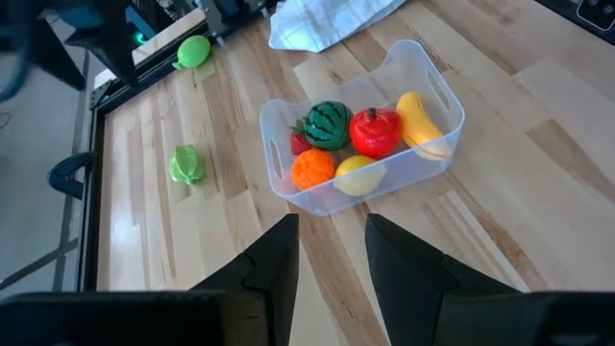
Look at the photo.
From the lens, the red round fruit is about 12.8 inches away.
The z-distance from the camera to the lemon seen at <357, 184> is 11.9 inches.
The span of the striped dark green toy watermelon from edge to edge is 1.9 inches.
